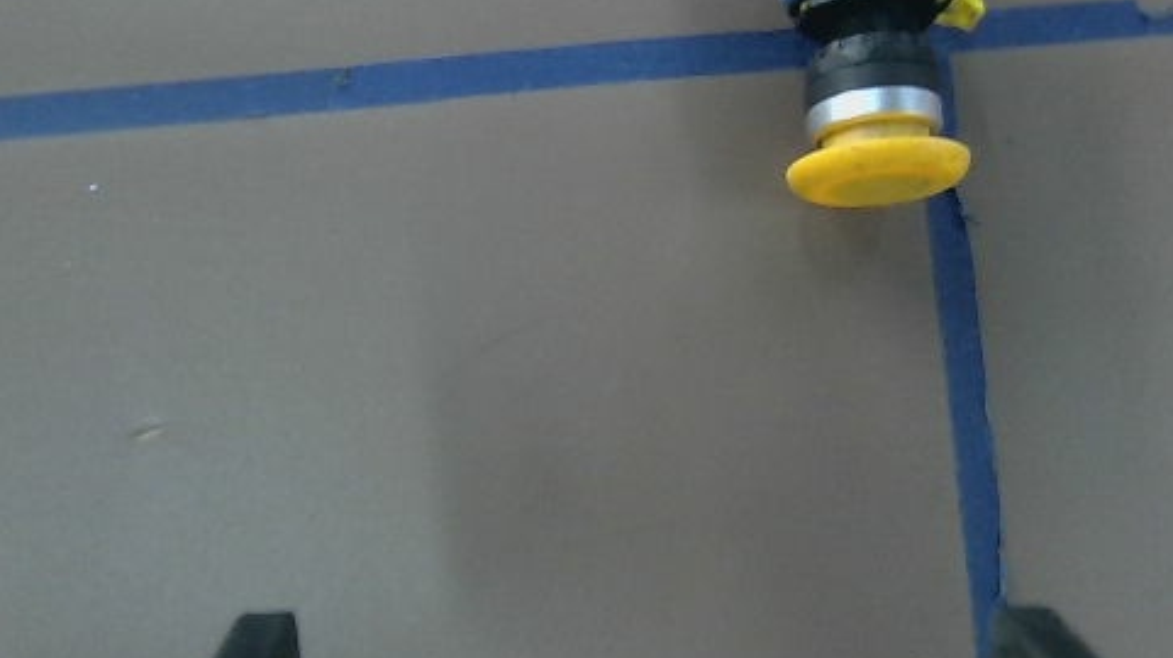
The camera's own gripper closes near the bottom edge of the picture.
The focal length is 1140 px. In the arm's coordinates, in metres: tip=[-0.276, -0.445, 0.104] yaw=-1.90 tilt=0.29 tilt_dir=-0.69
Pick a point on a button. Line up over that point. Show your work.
Button: pixel (876, 35)
Going straight down, the gripper lands at: (574, 573)
Error right in the image: about 0.062 m
Error up in the image: about 0.115 m
Image right, in the arm's axes = (cos(yaw), sin(yaw)) = (cos(-1.90), sin(-1.90)) = (-0.323, -0.946)
Image up, in the arm's axes = (-sin(yaw), cos(yaw)) = (0.946, -0.323)
Move = error right * image right + error up * image up = 0.062 * (-0.323, -0.946) + 0.115 * (0.946, -0.323) = (0.089, -0.096) m
New position = tip + move = (-0.276, -0.445) + (0.089, -0.096) = (-0.187, -0.541) m
Length of the move = sqrt(0.089^2 + (-0.096)^2) = 0.131 m
Lined up before moving (within 0.02 m)? 0.131 >= 0.02, so no
